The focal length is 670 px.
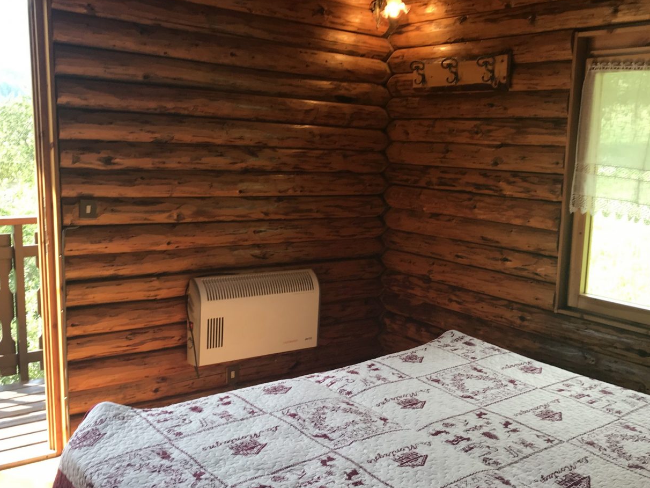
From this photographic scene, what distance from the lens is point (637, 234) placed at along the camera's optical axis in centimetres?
298

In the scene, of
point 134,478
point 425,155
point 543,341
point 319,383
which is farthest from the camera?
point 425,155

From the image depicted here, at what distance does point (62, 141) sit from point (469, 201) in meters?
2.11

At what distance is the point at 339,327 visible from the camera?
4.25 metres

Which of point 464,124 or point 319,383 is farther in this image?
point 464,124

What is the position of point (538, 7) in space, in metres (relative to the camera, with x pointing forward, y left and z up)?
(3.27, -1.04, 1.15)

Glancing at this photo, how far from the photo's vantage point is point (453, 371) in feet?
9.57

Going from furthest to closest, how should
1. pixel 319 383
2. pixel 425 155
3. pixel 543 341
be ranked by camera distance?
1. pixel 425 155
2. pixel 543 341
3. pixel 319 383

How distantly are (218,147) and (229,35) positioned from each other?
1.88 ft

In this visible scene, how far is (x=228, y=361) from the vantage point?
3631mm

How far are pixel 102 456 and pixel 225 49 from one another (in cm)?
221

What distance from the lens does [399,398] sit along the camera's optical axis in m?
2.59

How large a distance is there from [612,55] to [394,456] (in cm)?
207

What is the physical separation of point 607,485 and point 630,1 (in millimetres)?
2050

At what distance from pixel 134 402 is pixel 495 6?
2798 mm

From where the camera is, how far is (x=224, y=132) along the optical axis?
3581 mm

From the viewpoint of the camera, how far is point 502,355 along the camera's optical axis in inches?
124

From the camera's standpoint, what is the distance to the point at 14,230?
414cm

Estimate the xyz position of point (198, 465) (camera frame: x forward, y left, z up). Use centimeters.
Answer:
(201, 38, -67)

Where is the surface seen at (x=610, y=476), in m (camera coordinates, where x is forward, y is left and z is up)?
(1.98, -0.87, -0.71)

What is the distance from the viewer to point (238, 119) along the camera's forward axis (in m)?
3.64

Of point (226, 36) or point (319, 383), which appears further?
point (226, 36)

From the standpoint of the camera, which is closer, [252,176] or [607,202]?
[607,202]
